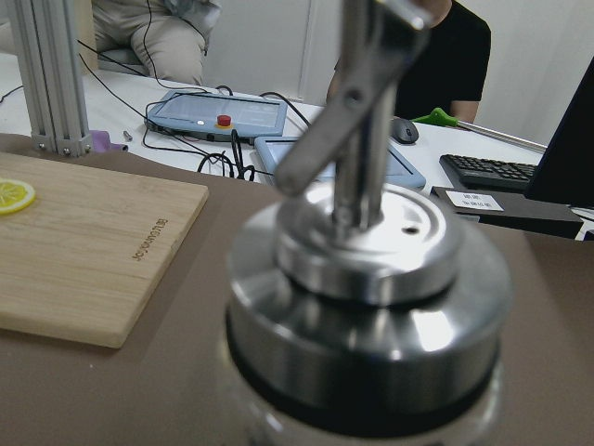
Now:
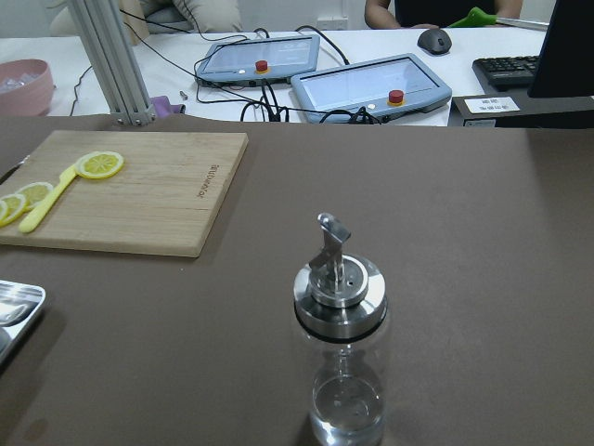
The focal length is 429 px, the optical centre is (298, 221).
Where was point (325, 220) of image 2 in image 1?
moved
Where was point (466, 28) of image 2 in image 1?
[429, 125]
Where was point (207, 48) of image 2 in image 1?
[163, 93]
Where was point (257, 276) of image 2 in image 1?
[208, 389]
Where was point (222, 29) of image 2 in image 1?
[181, 79]
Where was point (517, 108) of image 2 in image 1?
[500, 208]
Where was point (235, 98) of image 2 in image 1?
[188, 148]
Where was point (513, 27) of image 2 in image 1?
[472, 132]
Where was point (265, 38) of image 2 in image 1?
[229, 95]
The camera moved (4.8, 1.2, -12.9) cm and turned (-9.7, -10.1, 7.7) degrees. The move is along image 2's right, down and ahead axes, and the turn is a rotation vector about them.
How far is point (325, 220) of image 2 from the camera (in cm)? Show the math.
Same point in image 1: it moved, so can't triangulate
Depth by eye ≈ 21.1 cm
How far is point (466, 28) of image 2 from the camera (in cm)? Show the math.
Same point in image 1: (429, 125)
Lens distortion: small
Corrected for the turn = (429, 125) rotated by (9.7, 10.1, -7.7) degrees = (507, 9)
Shift in x = 507 - 466 = 41 px
Pixels from centre = 507 - 298 = 209 px
Depth = (focal length · move right - pixels from centre · move ahead) / shift = (429 · 4.8 - 209 · (-12.9)) / 41 = (2059.2 - (-2696.1)) / 41 = 4755.3 / 41 = 116.0 cm
